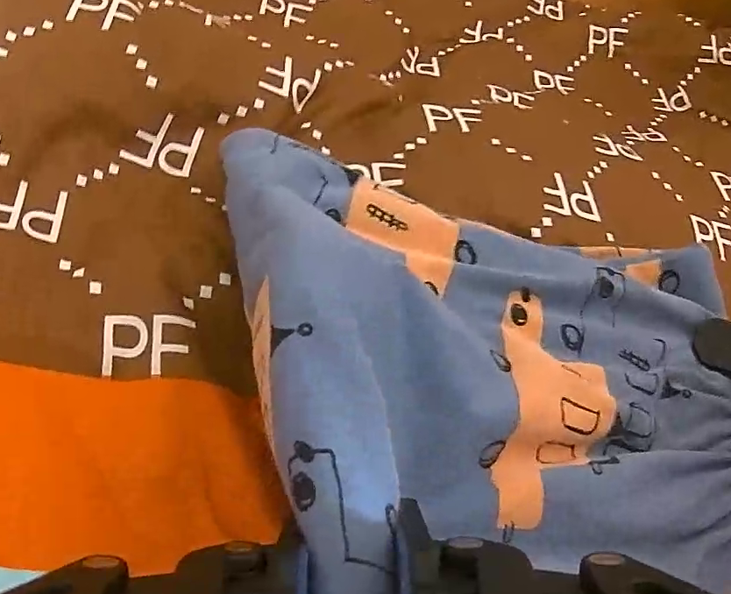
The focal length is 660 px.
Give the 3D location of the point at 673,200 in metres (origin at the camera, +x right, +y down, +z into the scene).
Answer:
(0.174, -0.058, 0.339)

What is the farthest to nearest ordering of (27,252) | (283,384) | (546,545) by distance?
(27,252), (546,545), (283,384)

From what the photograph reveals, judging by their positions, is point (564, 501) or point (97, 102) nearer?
point (564, 501)

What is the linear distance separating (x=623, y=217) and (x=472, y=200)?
0.086 metres

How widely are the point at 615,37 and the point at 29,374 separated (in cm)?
46.4

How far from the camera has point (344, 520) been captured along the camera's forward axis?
0.126m

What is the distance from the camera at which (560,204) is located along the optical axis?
305mm

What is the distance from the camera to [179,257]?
0.781 feet

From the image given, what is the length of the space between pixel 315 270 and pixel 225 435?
71mm

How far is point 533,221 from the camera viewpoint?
295mm

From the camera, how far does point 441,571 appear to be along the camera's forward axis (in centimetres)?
9.9

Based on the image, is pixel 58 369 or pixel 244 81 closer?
pixel 58 369

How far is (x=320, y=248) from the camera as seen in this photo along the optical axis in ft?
0.555

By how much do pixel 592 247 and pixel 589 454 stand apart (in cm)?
12.4

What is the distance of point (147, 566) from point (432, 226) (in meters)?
0.147

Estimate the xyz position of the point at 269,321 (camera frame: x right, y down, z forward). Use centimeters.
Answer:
(-2.3, 0.6, 15.4)

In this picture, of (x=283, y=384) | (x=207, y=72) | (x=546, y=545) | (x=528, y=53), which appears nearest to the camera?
(x=283, y=384)

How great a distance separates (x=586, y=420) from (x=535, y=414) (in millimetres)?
22

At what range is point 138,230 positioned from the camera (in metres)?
0.240

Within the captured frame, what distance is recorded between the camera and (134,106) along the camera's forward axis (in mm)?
258

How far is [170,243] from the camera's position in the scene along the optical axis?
0.241 meters

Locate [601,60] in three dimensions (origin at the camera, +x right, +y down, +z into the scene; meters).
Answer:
(0.180, -0.185, 0.456)

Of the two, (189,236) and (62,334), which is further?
(189,236)
